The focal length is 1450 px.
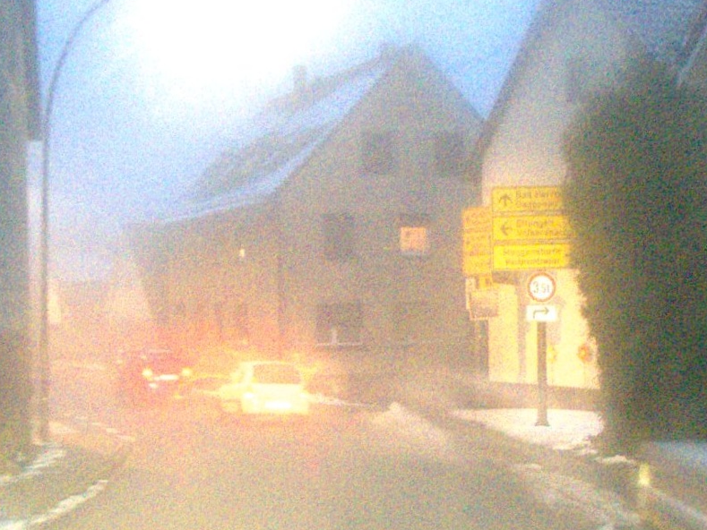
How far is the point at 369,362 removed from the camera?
50751 millimetres

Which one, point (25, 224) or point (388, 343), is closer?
point (25, 224)

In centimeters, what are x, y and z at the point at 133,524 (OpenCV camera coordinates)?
(-198, 223, 1285)

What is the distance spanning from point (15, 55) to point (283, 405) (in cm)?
1244

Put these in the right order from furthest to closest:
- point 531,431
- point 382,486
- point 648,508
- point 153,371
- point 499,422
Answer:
point 153,371, point 499,422, point 531,431, point 382,486, point 648,508

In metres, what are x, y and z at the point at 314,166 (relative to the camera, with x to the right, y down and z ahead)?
(-1.35, -3.25, 50.36)

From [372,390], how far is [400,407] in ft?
53.9

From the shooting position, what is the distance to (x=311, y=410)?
106ft

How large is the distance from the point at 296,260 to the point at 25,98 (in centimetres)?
2735

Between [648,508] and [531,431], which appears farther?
[531,431]

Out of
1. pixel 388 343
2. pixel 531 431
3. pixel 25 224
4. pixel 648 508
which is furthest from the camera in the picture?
pixel 388 343

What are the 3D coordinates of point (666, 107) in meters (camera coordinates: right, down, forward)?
(4.33, -2.07, 20.71)

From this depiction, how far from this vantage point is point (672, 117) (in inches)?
790

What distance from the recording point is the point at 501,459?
2293 centimetres

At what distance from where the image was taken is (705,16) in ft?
50.7

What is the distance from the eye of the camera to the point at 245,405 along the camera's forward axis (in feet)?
106

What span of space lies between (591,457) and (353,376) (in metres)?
27.9

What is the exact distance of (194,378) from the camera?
44.9m

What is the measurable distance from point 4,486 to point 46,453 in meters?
5.48

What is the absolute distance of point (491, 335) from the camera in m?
35.0

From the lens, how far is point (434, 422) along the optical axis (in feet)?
98.3

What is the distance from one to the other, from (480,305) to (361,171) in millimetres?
16346

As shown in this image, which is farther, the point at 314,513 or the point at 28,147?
the point at 28,147
